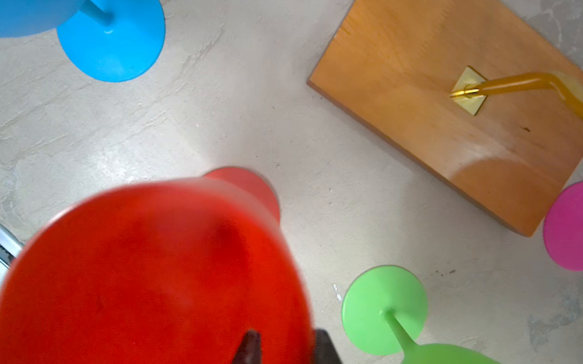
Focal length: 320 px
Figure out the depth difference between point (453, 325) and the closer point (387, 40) 6.1 cm
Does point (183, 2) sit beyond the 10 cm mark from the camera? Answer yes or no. yes
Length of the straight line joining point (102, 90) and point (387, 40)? 20.9 cm
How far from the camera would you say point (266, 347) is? 12.9 cm
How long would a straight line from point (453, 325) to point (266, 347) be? 22.6 cm
